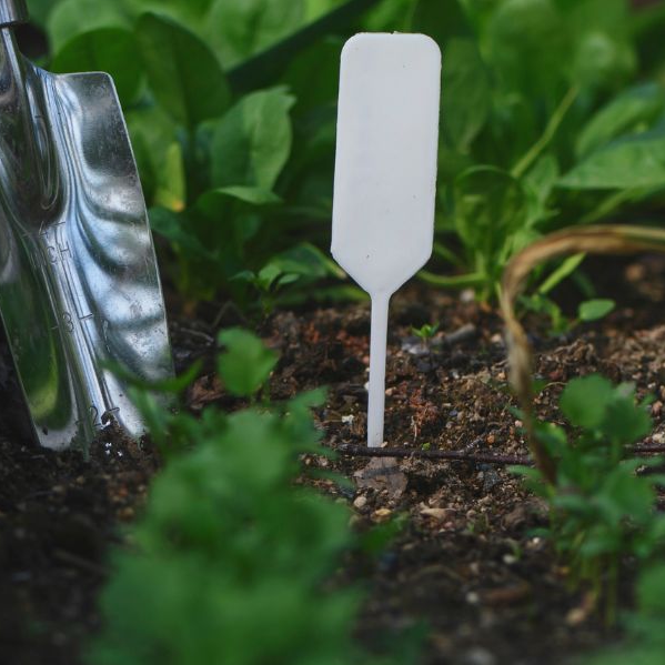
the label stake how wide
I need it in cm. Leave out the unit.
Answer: 3.3
